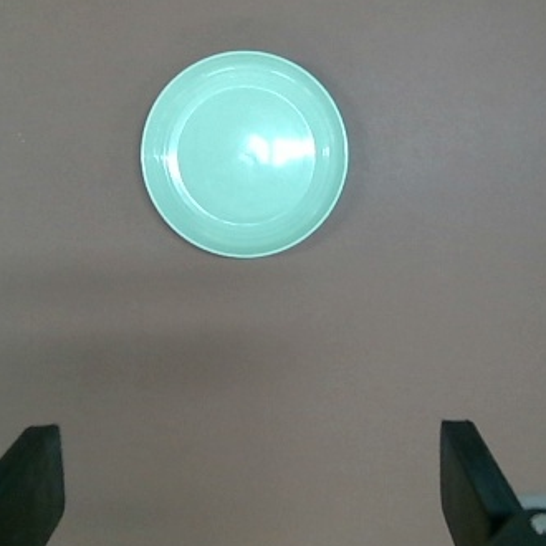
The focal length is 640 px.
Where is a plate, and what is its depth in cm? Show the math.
Pixel: (244, 134)
Edges: (141, 154), (346, 154)
Size in the image = 346 - 141 = 205 px
True size ~ 19.9 cm
Distance = focal length * true size / size in the image = 640 * 19.9 / 205 = 62.1 cm
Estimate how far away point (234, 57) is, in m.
0.62
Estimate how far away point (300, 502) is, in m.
0.65
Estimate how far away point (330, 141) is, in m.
0.63
